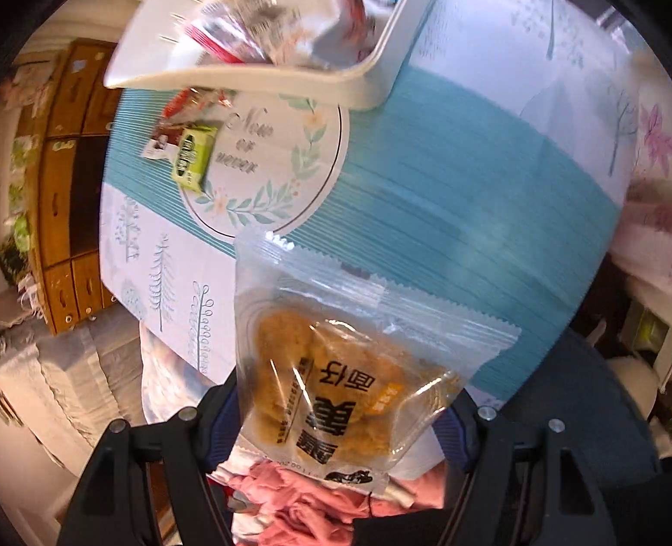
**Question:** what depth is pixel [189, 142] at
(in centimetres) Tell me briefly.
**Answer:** Measured from the camera, pixel [189, 142] is 21.4 centimetres away.

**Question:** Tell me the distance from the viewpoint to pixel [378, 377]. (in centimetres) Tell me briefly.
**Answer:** The distance from the camera to pixel [378, 377] is 7.2 centimetres.

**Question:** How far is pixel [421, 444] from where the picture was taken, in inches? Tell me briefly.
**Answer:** The depth of pixel [421, 444] is 9.9 inches.

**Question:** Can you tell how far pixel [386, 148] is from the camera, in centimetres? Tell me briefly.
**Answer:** Pixel [386, 148] is at a depth of 18.5 centimetres.

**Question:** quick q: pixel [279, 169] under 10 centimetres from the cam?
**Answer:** No.

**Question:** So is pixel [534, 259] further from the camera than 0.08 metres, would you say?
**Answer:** Yes.

